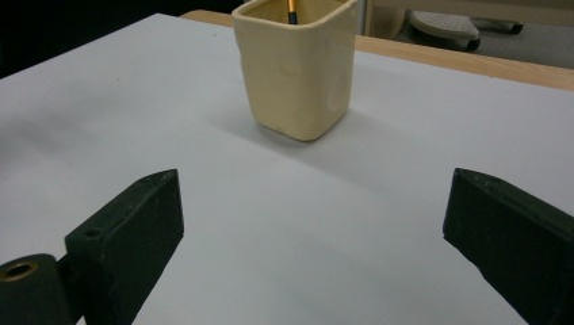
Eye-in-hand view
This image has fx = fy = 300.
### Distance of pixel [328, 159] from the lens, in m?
Pixel [328, 159] sits about 0.258 metres away.

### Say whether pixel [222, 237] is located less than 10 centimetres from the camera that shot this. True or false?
False.

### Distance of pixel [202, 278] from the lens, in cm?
It's roughly 19.0 centimetres from the lens.

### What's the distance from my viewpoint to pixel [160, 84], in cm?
38.5 centimetres or so.

